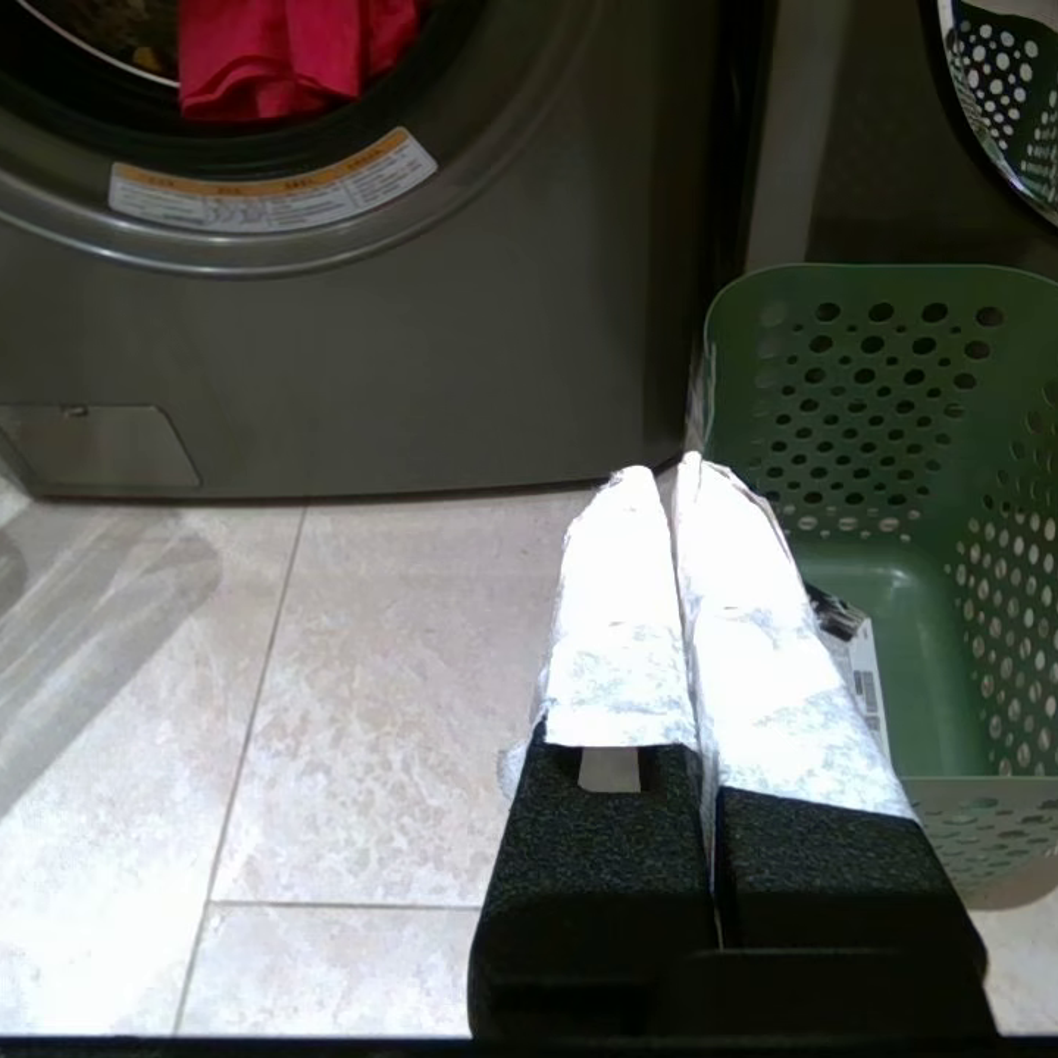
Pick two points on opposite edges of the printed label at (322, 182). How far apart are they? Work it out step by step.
True span ≈ 24.5 cm
Endpoints: (114, 208), (435, 168)
Apparent span = √((435 − 114)² + (208 − 168)²) = 323 px
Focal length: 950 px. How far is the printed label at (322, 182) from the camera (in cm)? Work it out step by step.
Distance from the camera = focal length × true span / apparent span = 950 × 24.5 / 323 = 72.1 cm
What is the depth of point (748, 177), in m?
0.686
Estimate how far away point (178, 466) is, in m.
0.900
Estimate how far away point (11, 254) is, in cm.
70.6
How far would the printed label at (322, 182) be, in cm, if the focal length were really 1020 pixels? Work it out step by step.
Distance from the camera = focal length × true span / apparent span = 1020 × 24.5 / 323 = 77.4 cm
